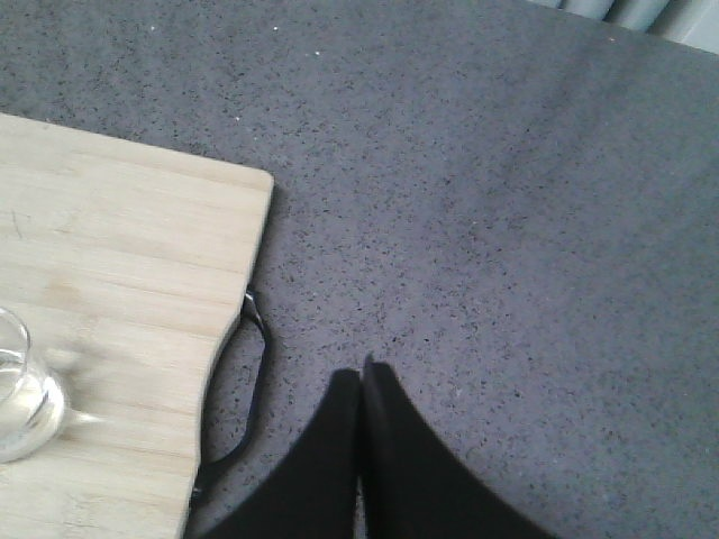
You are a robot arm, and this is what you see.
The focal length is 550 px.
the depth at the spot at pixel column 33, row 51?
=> Roughly 15.4 inches.
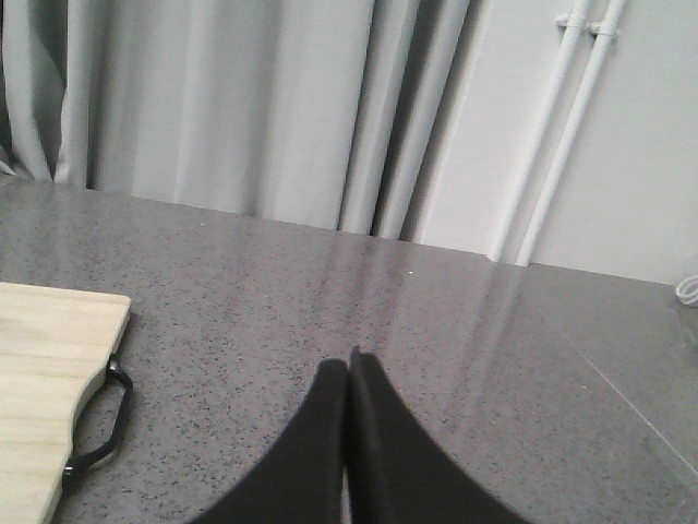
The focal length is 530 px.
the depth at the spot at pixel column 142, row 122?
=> Roughly 29.0 inches.
